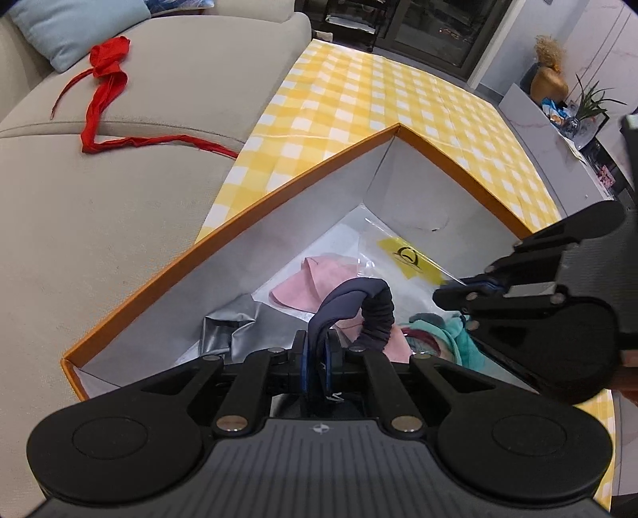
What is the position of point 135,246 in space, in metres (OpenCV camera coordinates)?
(-0.174, -0.019, 0.243)

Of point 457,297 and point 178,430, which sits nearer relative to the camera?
point 178,430

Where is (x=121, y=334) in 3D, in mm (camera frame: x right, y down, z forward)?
(-95, 33, 117)

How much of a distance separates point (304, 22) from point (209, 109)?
82.3cm

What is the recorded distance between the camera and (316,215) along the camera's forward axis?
0.795ft

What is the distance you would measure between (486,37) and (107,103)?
2845 mm

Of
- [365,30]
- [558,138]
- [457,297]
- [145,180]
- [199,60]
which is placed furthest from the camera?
[365,30]

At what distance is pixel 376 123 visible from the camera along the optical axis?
44.3cm

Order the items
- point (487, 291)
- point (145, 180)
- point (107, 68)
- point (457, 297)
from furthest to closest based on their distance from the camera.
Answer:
point (107, 68) > point (145, 180) > point (457, 297) > point (487, 291)

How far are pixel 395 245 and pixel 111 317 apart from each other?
0.27 m

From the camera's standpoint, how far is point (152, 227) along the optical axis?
0.26m

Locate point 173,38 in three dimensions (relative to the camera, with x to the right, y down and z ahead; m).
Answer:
(-0.343, -0.534, 0.480)

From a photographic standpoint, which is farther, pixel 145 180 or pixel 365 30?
pixel 365 30

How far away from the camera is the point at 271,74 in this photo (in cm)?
47.6

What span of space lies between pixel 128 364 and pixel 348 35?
2441 millimetres

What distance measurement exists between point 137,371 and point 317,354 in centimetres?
11.8

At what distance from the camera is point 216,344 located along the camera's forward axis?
0.651 feet

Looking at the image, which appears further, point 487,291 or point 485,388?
point 487,291

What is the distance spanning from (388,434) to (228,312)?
0.554 feet

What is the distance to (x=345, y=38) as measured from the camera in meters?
1.78

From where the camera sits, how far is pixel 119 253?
0.23 metres

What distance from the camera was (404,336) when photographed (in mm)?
230

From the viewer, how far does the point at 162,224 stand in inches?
10.41
